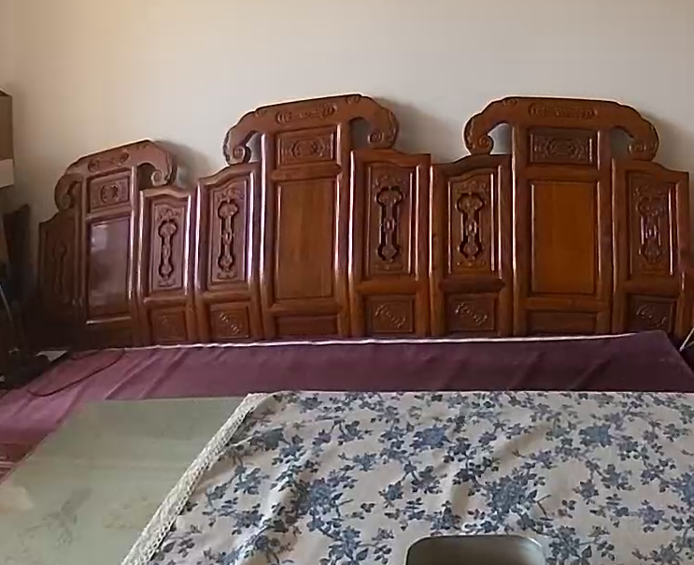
camera depth of the spot at pixel column 276, row 229 ... 1.7 m
blue-flowered tablecloth pixel ... column 507, row 470
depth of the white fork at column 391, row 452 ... Not found
